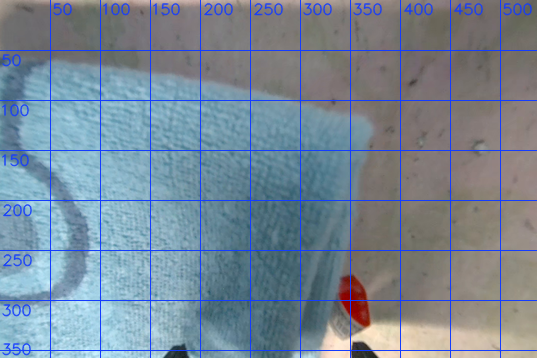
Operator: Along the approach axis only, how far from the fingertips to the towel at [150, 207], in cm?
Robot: around 1.2 centimetres
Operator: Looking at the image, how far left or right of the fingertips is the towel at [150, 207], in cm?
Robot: left by 3.7 centimetres
